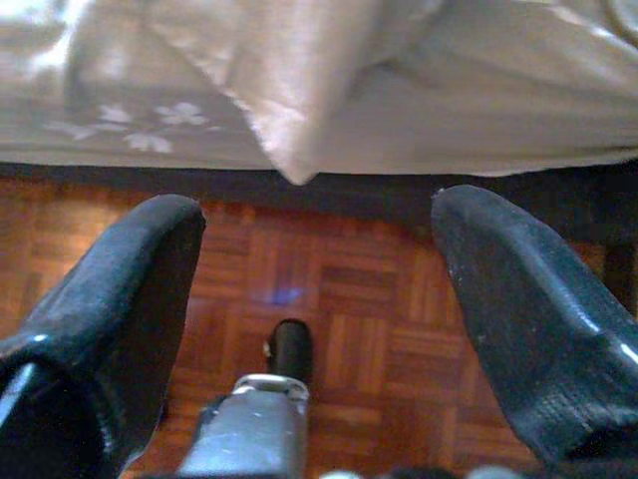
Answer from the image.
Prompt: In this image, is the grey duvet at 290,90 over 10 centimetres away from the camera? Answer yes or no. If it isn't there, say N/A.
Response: Yes.

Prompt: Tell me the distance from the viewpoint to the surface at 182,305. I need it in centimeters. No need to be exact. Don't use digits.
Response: Eight centimetres.

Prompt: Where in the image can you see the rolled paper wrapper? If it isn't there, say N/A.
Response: N/A

